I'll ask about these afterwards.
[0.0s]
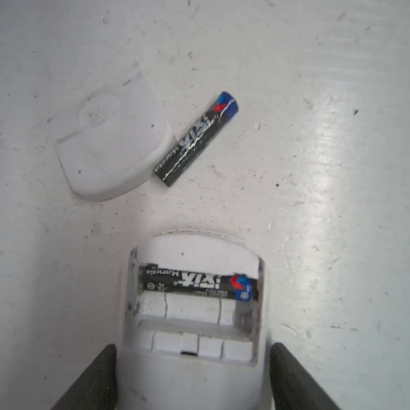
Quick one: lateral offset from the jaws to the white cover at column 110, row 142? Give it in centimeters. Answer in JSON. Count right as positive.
{"right_cm": -3}
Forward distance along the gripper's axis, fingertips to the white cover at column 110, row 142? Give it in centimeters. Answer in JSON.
{"value_cm": 5}
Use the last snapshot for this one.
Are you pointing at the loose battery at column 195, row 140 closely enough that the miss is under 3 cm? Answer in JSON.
{"value": false}
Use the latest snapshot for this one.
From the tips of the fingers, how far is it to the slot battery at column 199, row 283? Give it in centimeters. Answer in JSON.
{"value_cm": 3}
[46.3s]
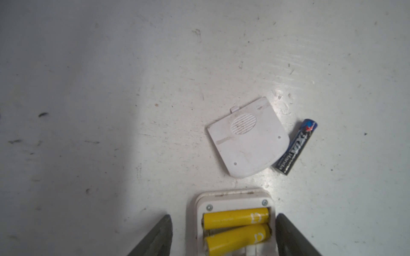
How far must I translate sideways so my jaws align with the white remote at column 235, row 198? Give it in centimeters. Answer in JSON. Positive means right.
{"right_cm": 1}
